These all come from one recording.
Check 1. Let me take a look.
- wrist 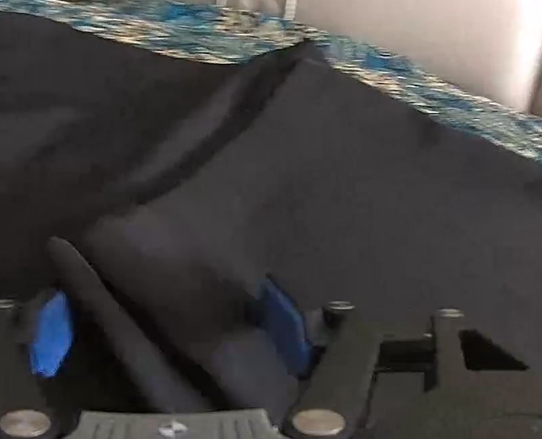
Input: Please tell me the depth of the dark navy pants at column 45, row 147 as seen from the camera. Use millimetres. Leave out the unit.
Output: 222
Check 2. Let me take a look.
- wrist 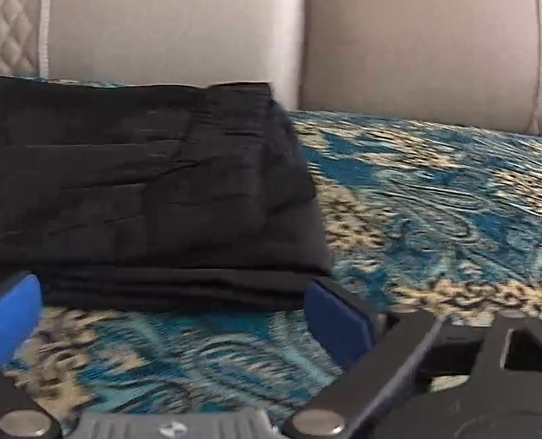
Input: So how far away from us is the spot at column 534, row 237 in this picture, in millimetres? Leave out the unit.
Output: 269
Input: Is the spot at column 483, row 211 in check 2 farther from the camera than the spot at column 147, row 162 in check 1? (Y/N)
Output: Y
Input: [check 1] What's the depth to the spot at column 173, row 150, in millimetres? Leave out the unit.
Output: 229
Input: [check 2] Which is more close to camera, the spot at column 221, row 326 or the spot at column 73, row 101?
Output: spot at column 221, row 326
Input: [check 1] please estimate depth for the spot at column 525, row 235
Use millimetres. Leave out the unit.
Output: 214
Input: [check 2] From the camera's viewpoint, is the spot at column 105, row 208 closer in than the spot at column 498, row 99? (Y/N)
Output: Y
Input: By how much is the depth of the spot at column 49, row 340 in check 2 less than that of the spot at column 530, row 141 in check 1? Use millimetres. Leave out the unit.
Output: 168
